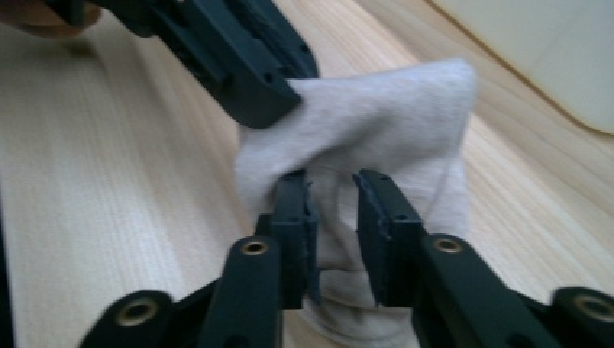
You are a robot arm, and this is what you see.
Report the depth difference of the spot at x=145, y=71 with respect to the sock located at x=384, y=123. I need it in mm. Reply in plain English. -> I'd say 78 mm.
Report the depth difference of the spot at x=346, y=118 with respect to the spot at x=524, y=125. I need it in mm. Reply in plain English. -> I'd say -69 mm.
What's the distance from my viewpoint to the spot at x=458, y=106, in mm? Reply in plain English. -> 86 mm or so.
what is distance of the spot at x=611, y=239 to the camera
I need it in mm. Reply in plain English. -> It's 132 mm away.
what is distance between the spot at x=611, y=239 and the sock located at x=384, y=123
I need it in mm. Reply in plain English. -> Somewhere around 121 mm.
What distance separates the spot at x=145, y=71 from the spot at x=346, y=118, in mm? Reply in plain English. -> roughly 133 mm
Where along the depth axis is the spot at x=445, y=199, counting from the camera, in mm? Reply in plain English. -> 92 mm, roughly.
